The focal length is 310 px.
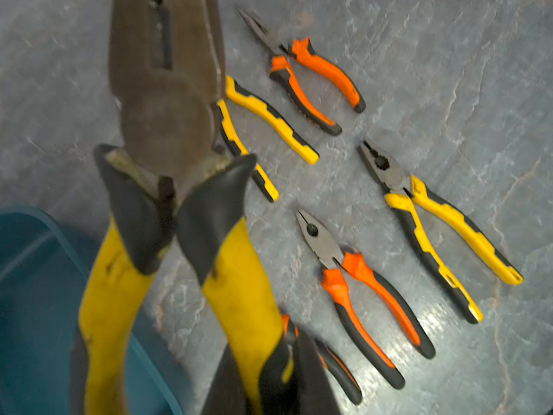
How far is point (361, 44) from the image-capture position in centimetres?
32.5

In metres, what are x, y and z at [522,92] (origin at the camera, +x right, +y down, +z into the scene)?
(0.247, -0.111, 0.321)

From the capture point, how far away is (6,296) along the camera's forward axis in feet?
0.964

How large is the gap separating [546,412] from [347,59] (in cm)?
34.5

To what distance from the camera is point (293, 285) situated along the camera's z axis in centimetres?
30.1

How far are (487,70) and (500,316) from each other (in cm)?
22.4

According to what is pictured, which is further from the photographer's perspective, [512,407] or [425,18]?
[425,18]

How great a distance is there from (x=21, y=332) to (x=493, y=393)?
42.8cm

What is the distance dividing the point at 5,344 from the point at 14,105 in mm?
228

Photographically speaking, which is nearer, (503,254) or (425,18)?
(503,254)

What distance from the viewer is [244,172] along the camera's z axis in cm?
6.9

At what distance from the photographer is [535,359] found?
0.297 metres

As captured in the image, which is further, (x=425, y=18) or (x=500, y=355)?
(x=425, y=18)

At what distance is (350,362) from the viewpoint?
0.970ft

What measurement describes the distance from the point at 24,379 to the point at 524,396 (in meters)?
0.442

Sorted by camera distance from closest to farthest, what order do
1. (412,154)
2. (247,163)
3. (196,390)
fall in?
(247,163)
(196,390)
(412,154)

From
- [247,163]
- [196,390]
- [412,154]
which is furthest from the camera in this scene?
[412,154]

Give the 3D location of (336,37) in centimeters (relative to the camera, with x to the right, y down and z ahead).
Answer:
(6.4, -17.2, 32.6)

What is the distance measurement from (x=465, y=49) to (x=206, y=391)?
1.328ft

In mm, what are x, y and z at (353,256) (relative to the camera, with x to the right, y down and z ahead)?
(67, 39, 287)

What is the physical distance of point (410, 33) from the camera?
32.7cm

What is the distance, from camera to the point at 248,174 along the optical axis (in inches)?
2.75

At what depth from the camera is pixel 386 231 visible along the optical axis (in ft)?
1.007
